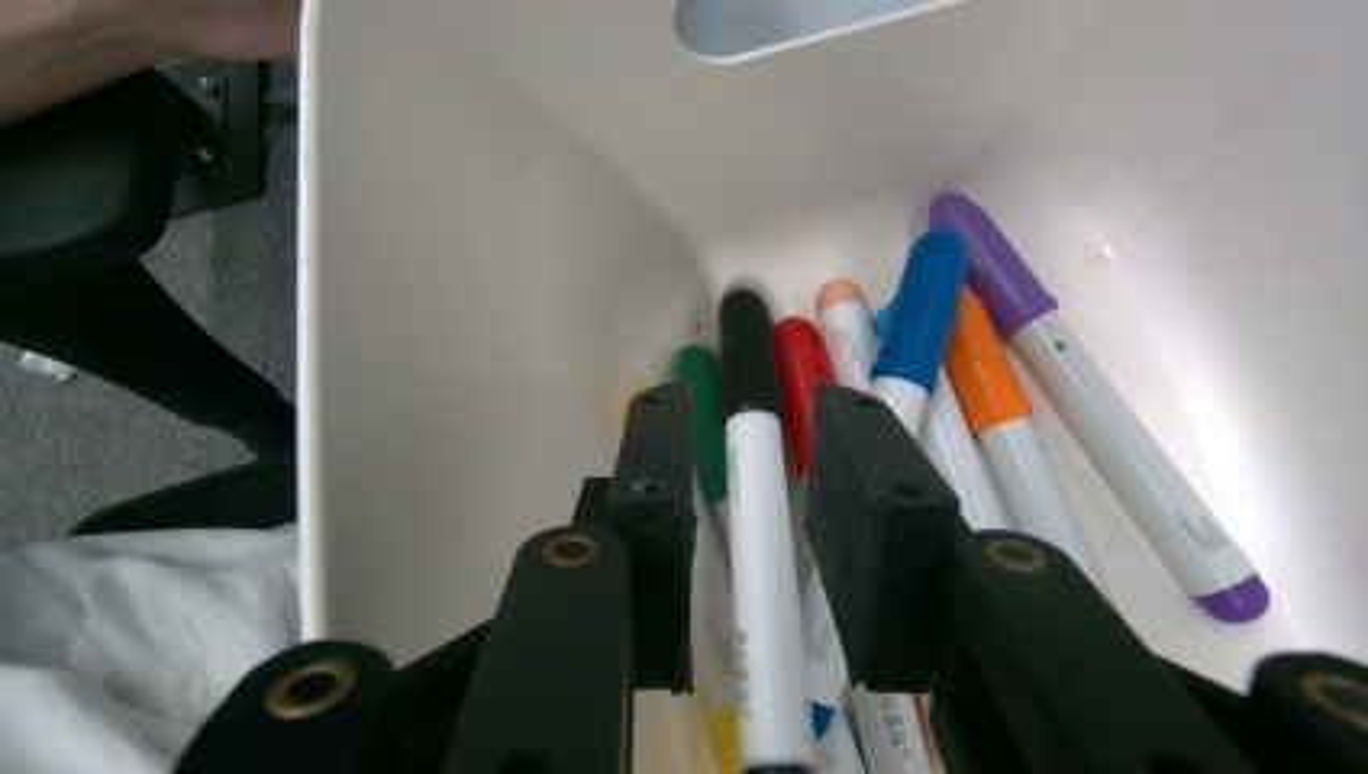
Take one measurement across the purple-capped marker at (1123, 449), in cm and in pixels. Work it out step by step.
Physical size ≈ 13.3 cm
Endpoints: (940, 202), (1249, 620)
Size in the image = sqrt((1249 - 940)^2 + (620 - 202)^2) = 520 px
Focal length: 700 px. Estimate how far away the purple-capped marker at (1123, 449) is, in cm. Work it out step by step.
Distance = focal length * physical size / size in the image = 700 * 13.3 / 520 = 17.9 cm
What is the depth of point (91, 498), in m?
1.00
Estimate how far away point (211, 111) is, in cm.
115.8
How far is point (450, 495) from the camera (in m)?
0.10
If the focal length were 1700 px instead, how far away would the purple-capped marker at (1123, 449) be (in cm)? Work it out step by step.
Distance = focal length * physical size / size in the image = 1700 * 13.3 / 520 = 43.5 cm
